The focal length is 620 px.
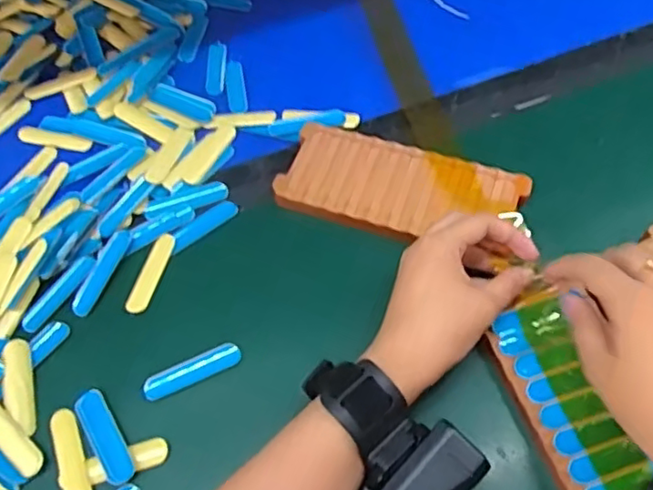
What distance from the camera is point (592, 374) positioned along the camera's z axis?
0.31m

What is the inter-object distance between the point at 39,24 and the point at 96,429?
1.335ft

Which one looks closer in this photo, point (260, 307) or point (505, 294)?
point (505, 294)

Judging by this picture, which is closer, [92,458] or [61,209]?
[92,458]

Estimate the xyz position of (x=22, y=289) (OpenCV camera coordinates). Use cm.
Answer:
(-20.8, 3.0, 42.1)

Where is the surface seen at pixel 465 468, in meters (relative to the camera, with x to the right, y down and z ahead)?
(0.071, 0.114, 0.314)

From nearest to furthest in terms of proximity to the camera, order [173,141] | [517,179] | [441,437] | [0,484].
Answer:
1. [441,437]
2. [0,484]
3. [517,179]
4. [173,141]

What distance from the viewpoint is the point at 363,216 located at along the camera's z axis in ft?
1.43

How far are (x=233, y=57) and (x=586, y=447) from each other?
42.0cm

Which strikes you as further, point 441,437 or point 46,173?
point 46,173

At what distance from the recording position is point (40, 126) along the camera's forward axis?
20.29 inches

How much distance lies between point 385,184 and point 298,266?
8.9 cm

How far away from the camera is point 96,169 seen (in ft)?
1.59

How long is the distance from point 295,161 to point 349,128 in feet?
0.20

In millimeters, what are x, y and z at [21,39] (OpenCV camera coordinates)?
(-284, -191, 573)

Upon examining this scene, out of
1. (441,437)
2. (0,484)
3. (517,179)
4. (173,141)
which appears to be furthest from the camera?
(173,141)

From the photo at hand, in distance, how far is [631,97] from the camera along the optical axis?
519mm

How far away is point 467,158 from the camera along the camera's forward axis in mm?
462

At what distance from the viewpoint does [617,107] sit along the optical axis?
515 millimetres

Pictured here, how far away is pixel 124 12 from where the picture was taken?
1.910 ft

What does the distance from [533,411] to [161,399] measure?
0.739 feet

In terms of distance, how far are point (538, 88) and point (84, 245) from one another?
381 millimetres

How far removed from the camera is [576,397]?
36.1 centimetres
